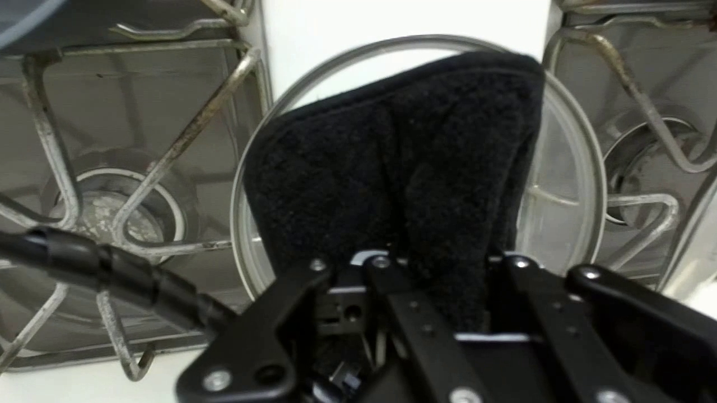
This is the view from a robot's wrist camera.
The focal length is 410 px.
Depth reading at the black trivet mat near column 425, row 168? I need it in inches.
The distance between the camera and the black trivet mat near column 425, row 168 comes out to 6.1 in.

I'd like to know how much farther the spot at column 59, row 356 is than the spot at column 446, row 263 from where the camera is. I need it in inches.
The range offset of the spot at column 59, row 356 beyond the spot at column 446, row 263 is 5.9 in.

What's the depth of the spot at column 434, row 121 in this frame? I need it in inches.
The spot at column 434, row 121 lies at roughly 5.8 in from the camera.

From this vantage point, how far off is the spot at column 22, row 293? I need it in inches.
The distance between the camera and the spot at column 22, row 293 comes out to 11.0 in.

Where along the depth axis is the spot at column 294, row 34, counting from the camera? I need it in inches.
The distance from the camera to the spot at column 294, row 34 is 9.0 in.

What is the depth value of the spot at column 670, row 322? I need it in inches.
The z-distance from the camera to the spot at column 670, row 322 is 3.9 in.

